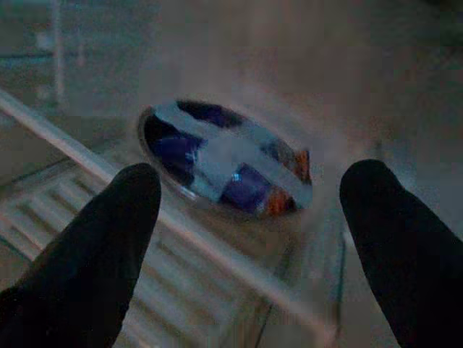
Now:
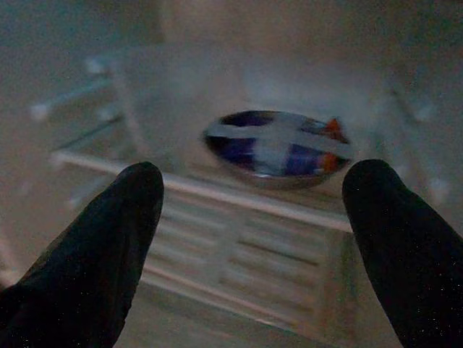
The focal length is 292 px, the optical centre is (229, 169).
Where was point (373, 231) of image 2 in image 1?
on the gripper
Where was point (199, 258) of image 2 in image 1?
hidden
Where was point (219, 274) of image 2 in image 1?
hidden
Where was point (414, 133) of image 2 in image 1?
hidden
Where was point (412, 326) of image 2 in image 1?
on the gripper
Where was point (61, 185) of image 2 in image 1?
out of view
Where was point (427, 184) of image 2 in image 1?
hidden
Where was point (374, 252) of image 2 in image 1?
on the gripper
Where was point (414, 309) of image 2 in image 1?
on the gripper
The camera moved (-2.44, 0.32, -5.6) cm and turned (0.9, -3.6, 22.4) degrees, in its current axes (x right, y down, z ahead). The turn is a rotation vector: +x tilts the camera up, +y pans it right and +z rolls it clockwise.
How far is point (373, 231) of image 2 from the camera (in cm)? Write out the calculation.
Same point in image 1: it moves with the camera, so can't triangulate
Estimated depth: about 8.2 cm
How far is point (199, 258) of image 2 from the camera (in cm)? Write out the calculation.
Same point in image 1: hidden, so can't triangulate
Estimated depth: about 35.2 cm
